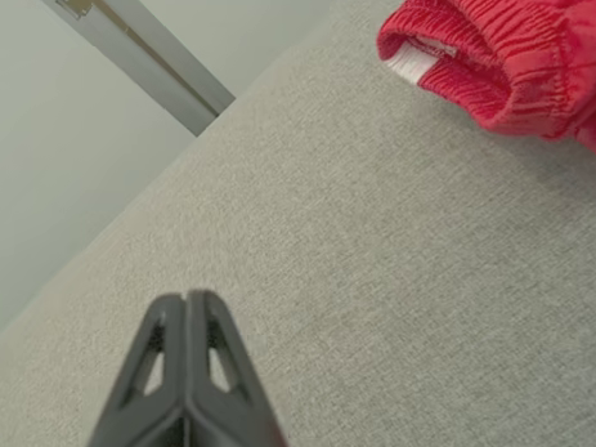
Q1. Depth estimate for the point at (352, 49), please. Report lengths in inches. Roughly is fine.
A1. About 17 in.

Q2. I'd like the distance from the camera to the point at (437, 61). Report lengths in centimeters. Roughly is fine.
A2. 29 cm or so.

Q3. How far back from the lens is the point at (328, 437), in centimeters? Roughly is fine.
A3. Roughly 25 cm from the viewpoint.

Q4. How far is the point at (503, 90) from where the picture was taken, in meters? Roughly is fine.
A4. About 0.25 m from the camera.

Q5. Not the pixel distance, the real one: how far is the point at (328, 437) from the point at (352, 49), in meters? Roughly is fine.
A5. Somewhere around 0.26 m.

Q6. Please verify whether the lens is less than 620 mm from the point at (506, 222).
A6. yes

